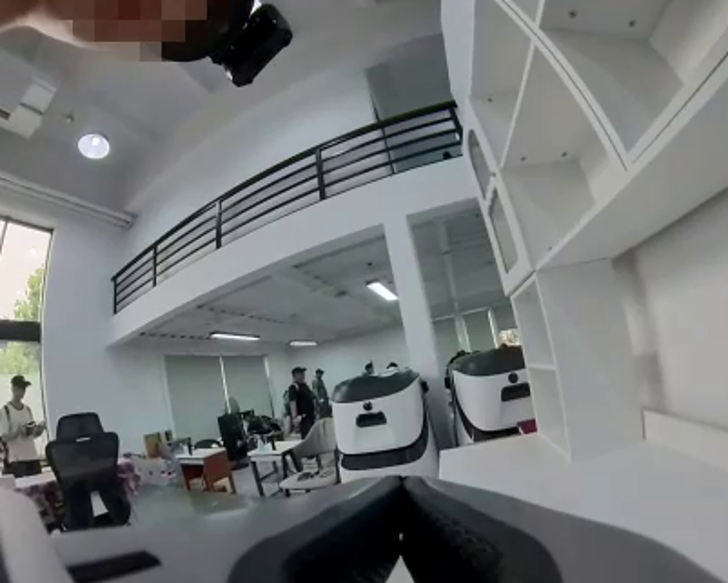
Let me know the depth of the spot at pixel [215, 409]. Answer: 16.9ft.
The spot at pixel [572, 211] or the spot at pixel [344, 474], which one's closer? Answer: The spot at pixel [572, 211].
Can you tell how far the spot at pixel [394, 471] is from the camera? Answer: 4.0ft.
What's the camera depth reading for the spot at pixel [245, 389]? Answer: 17.6ft.
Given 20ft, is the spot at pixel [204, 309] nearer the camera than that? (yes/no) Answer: Yes.
